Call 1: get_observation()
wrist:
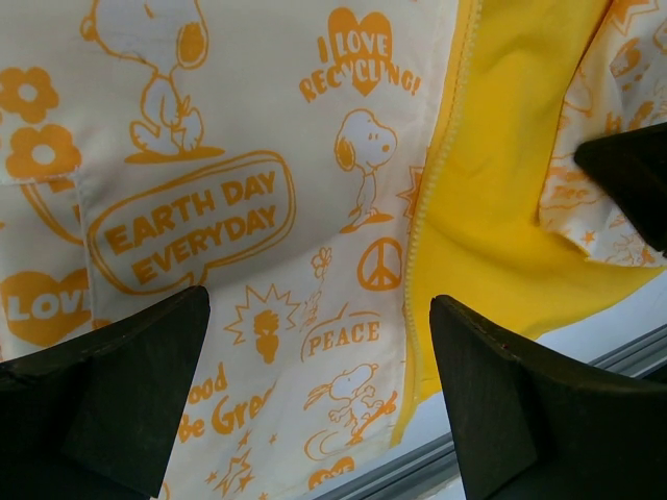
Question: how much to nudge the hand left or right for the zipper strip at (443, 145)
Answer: Right: 56 millimetres.

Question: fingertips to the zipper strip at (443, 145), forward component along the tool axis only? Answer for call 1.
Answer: Approximately 75 millimetres.

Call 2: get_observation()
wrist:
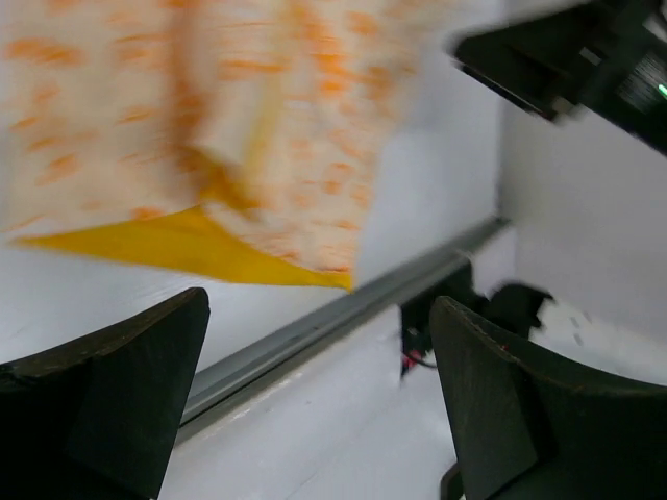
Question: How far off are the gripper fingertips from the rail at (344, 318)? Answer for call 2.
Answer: Approximately 319 millimetres.

